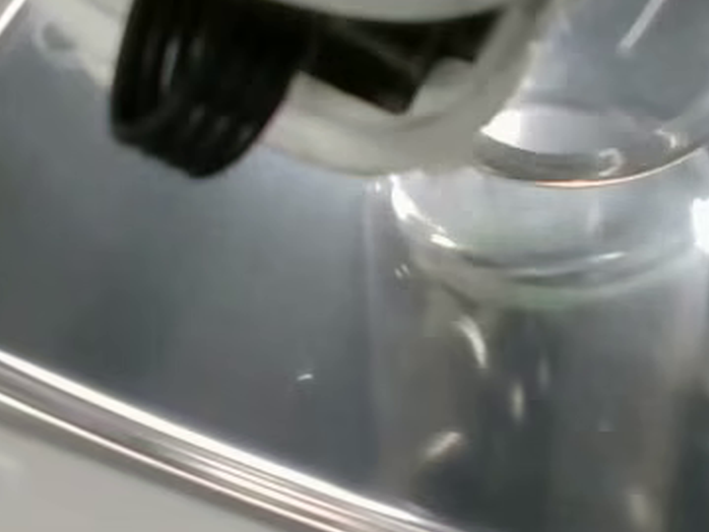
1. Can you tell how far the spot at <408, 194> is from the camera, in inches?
About 7 inches
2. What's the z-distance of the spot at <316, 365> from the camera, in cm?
About 17 centimeters
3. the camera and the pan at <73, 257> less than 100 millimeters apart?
No
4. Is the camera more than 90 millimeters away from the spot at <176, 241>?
Yes
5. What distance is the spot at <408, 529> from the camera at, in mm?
About 162 millimeters
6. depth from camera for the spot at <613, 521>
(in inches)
About 6 inches
